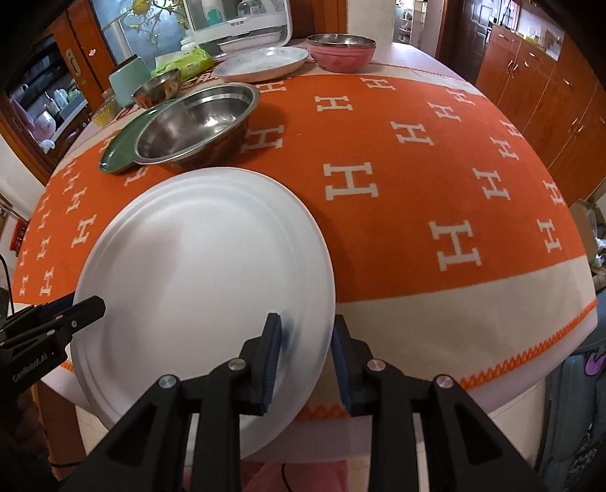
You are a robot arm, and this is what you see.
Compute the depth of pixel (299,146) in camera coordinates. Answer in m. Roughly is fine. Roughly 0.22 metres.
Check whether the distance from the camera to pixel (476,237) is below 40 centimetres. yep
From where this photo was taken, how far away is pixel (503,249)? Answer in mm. I'd estimate 158 millimetres.
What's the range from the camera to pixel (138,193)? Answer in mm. Somewhere near 216 millimetres.
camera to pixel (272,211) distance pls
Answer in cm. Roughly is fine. Approximately 15 centimetres.
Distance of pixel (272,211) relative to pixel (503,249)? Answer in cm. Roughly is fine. Just about 21 centimetres.
